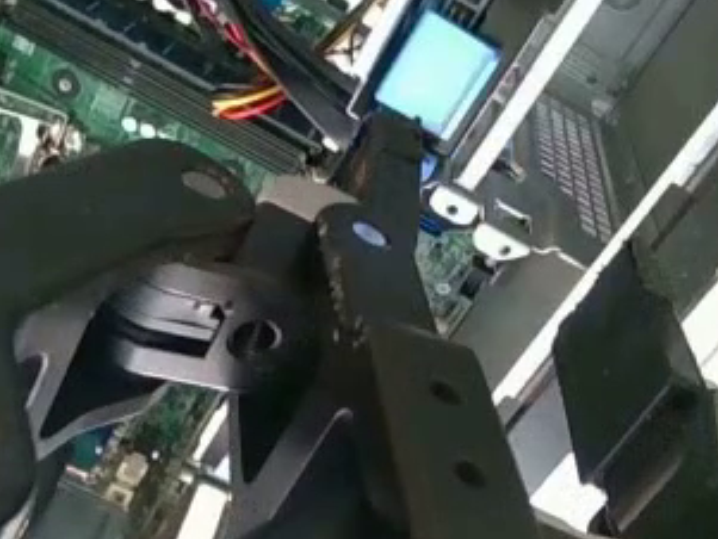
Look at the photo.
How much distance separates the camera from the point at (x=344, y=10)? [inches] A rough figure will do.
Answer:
13
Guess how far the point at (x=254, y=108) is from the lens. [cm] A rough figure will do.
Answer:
32
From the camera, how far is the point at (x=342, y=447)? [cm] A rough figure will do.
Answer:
9
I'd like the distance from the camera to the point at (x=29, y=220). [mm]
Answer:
90
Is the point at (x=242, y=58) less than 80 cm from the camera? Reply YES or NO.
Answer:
YES
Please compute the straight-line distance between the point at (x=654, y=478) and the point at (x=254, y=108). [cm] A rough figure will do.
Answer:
23
